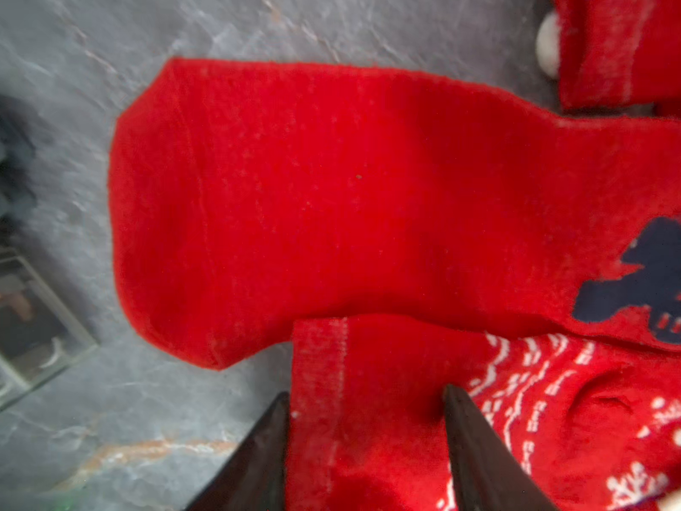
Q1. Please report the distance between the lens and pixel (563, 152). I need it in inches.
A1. ~2.8 in.

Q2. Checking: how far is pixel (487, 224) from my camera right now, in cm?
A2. ~8.0 cm.

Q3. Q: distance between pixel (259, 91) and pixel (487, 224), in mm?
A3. ~72 mm.

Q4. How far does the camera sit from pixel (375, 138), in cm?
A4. ~7.8 cm.

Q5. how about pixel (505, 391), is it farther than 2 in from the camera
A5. Yes.

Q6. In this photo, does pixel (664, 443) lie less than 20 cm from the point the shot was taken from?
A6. Yes.

